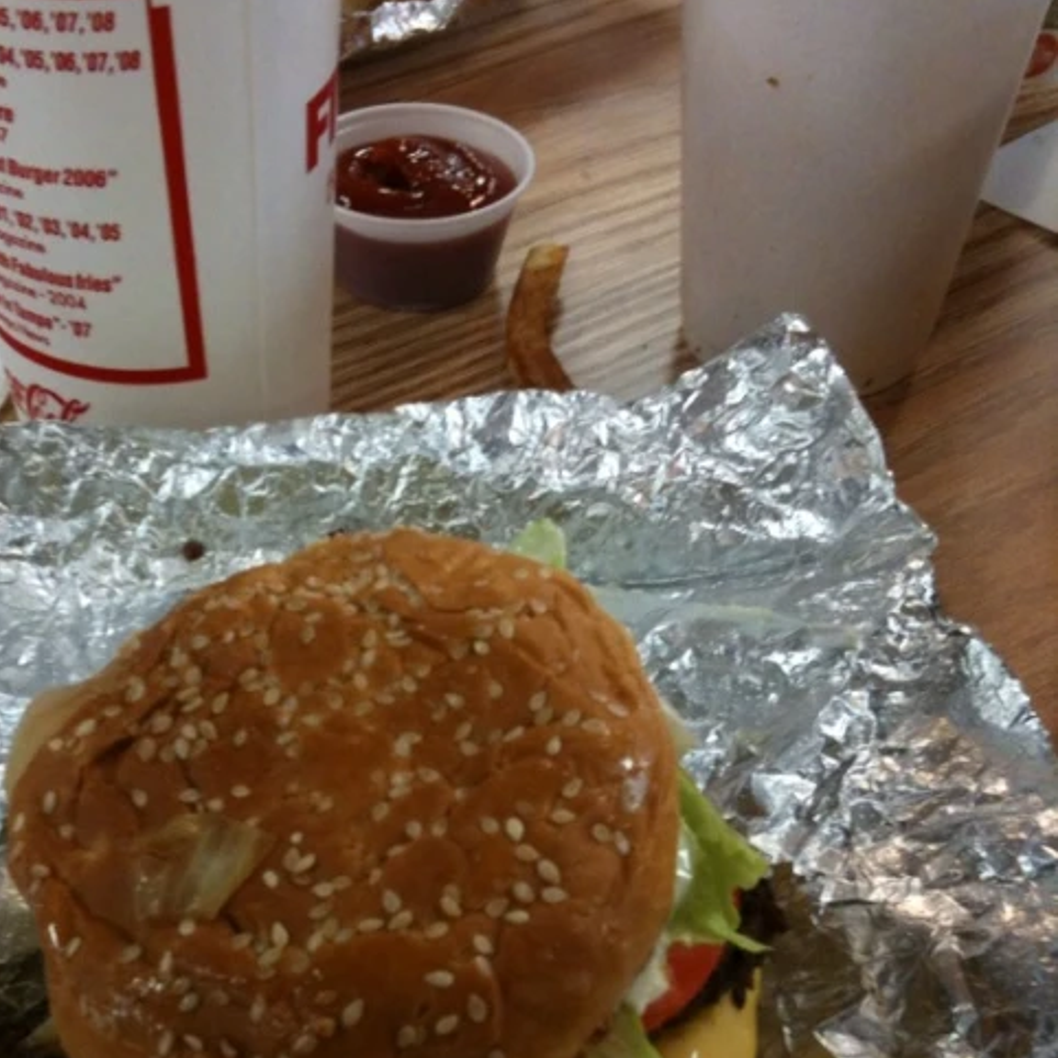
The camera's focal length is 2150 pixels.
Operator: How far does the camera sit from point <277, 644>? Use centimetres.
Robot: 36.6
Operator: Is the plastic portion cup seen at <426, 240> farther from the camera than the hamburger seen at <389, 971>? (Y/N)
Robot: Y.
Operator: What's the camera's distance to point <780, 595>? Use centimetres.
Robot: 46.0
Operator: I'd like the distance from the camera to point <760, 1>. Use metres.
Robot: 0.431
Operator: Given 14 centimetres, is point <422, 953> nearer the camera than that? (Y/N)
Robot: N.
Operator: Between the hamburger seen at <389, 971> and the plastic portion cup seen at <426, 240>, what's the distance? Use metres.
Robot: 0.241
